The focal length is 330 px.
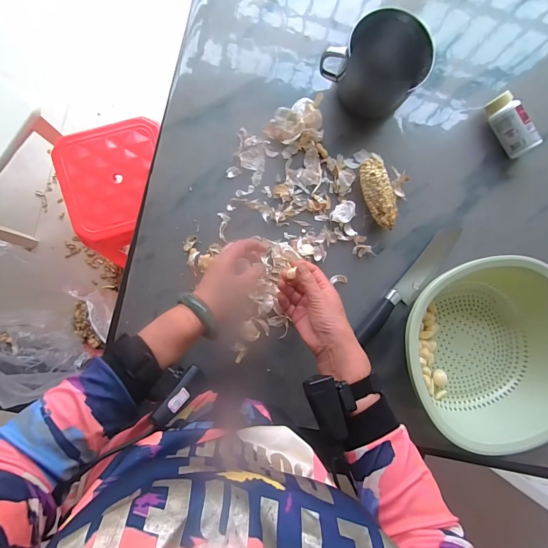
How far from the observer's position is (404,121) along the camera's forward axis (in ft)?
1.993

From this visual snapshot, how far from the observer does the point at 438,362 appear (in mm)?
588

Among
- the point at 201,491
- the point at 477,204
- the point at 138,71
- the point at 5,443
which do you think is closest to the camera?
the point at 201,491

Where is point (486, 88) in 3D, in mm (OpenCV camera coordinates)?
(406, -355, 647)

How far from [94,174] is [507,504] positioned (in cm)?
139.6

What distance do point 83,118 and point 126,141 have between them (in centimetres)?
62.1

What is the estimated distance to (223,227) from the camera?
0.564m

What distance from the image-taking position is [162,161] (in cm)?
55.8

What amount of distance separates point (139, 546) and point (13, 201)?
4.531ft

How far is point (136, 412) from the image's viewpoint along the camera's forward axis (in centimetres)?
34.5

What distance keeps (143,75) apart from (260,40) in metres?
1.026

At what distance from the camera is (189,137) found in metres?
0.559

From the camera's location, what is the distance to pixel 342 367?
1.309 feet

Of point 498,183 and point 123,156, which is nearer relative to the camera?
point 498,183

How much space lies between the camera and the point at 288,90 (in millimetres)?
594

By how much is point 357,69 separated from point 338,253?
0.312 metres

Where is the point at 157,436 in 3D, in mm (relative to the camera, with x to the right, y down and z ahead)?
(-115, 160, 319)

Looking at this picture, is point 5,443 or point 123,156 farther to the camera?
point 123,156

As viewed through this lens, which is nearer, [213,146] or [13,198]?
[213,146]

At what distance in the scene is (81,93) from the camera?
4.296 ft

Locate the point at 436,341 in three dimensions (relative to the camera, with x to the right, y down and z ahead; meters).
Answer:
(0.286, 0.119, 0.587)

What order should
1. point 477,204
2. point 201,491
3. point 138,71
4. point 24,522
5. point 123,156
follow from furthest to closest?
point 138,71
point 123,156
point 477,204
point 24,522
point 201,491

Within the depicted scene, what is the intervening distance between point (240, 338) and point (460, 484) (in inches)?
36.40
